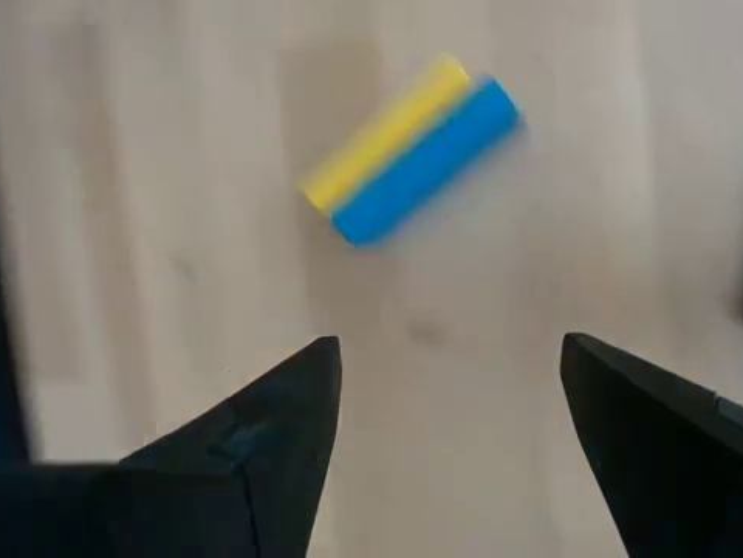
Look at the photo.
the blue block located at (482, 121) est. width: 17 millimeters.
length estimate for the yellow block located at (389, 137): 70 millimeters.
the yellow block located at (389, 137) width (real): 15 millimeters.
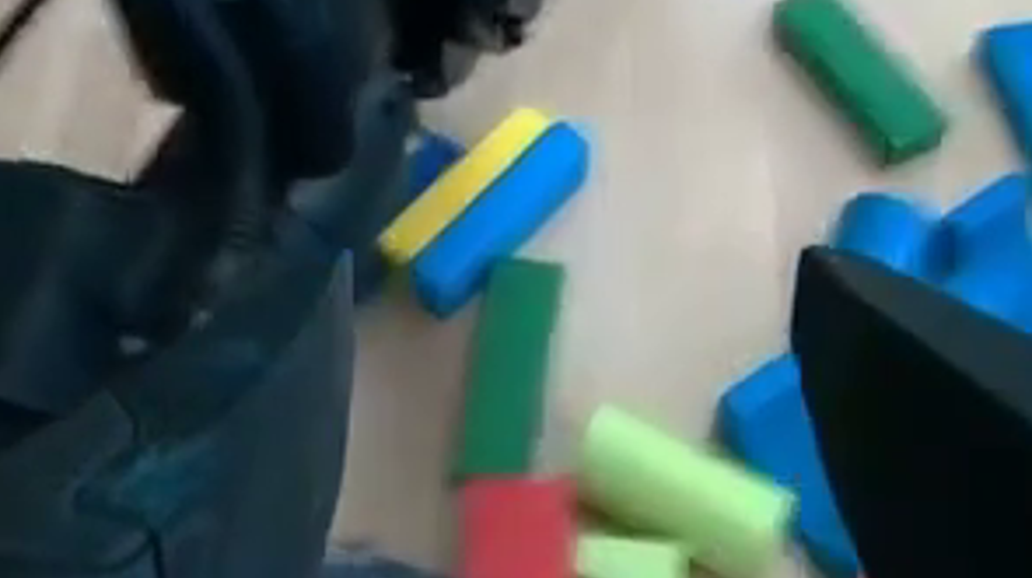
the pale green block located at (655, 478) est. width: 26 millimeters.
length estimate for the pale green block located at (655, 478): 60 millimeters.
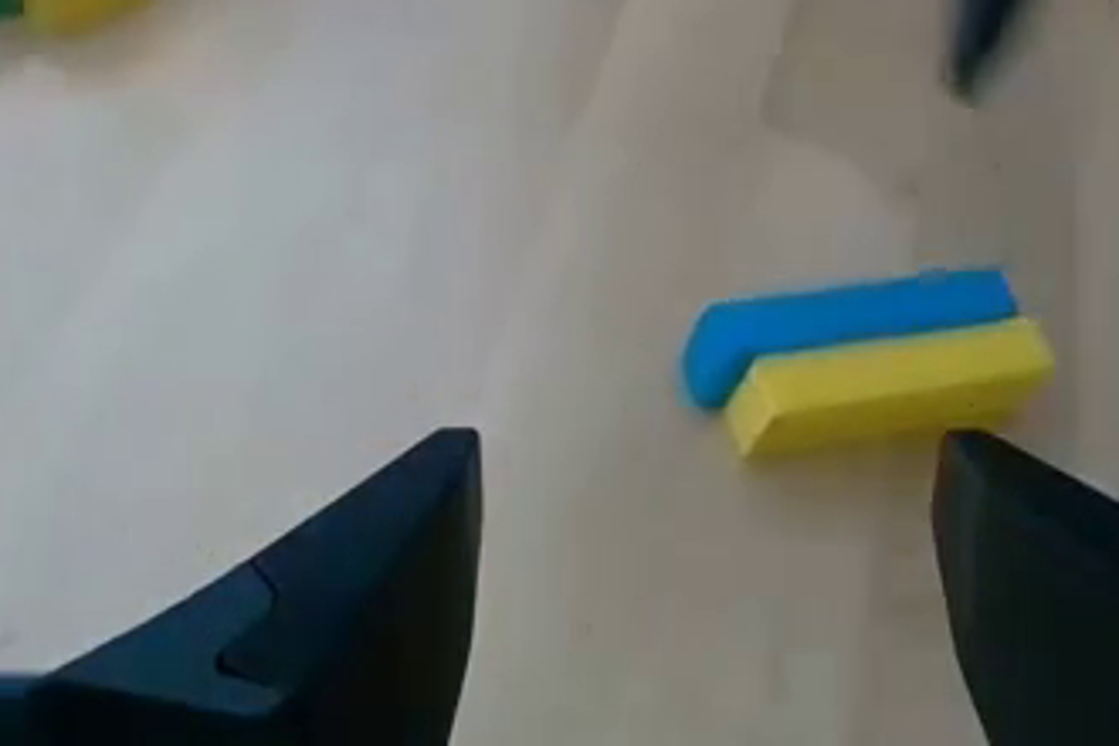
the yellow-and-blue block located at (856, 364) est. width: 35 millimeters.
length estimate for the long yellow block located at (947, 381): 75 millimeters.
